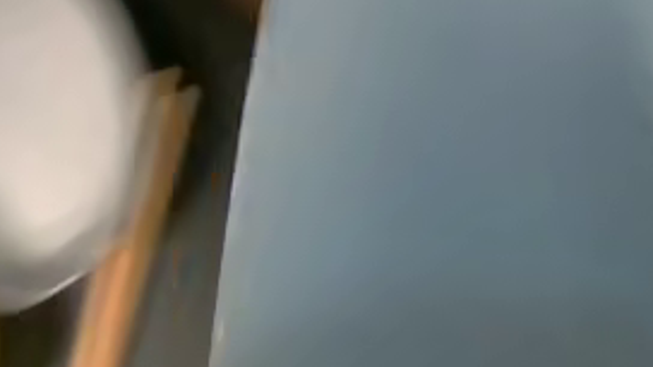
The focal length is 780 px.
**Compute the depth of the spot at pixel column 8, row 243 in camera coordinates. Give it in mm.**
~449 millimeters.

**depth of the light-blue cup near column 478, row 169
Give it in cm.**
~7.7 centimeters.

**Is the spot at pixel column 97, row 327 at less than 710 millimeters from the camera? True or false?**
True.

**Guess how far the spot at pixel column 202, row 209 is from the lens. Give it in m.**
~0.396 meters.

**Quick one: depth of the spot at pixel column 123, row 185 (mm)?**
~408 millimeters.

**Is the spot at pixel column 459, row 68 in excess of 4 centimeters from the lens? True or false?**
True.

